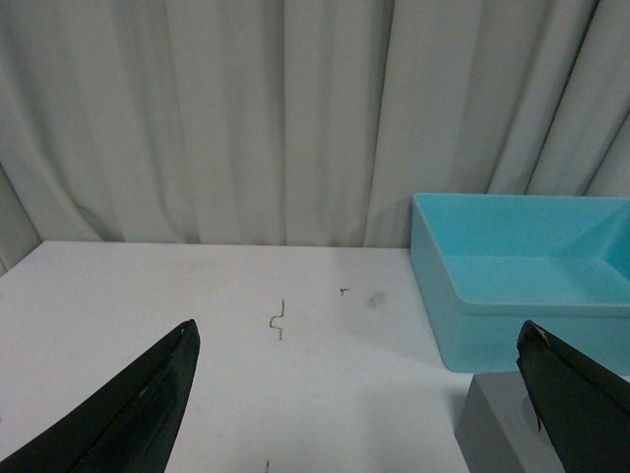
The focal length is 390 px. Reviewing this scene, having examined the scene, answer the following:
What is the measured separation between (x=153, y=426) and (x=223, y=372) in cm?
34.8

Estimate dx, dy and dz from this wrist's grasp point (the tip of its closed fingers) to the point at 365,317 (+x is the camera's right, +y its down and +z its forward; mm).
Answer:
(53, 70, 376)

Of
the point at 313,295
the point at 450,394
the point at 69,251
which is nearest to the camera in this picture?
the point at 450,394

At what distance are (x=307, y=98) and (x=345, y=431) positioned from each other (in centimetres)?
36.4

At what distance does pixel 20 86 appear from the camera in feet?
1.557

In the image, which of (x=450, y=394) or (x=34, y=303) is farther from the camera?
(x=34, y=303)

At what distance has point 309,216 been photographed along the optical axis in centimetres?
57.7

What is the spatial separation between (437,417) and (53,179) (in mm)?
571

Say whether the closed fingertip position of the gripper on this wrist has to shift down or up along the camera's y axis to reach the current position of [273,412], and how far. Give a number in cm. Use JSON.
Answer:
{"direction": "down", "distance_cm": 13.8}

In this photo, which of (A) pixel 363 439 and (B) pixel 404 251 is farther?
(B) pixel 404 251

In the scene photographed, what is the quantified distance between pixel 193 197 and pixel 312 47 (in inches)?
10.20

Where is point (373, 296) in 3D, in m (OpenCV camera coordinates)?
(0.077, 0.070, 0.512)

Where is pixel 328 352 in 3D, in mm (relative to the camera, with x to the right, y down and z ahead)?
(15, 121, 432)

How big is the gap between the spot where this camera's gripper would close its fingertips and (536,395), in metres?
0.047

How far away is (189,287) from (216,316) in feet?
0.242

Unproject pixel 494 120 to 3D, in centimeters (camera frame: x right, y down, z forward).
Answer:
(23.1, -15.5, 50.0)

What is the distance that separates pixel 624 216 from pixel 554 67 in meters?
0.250

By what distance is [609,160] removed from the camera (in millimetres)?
529

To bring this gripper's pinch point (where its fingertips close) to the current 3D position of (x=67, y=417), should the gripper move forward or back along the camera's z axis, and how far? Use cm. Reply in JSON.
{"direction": "back", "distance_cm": 3.5}

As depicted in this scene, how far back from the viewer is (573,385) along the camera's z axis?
8.1 cm

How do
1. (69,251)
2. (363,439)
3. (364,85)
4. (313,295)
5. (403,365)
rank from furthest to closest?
(69,251) → (313,295) → (364,85) → (403,365) → (363,439)

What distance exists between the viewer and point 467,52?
0.439 meters

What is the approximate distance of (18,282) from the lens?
53.3 cm

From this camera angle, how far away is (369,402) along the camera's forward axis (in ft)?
1.239

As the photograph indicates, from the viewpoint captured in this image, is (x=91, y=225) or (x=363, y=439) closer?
(x=363, y=439)

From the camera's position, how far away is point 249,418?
362 millimetres

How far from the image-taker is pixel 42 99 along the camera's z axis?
489 millimetres
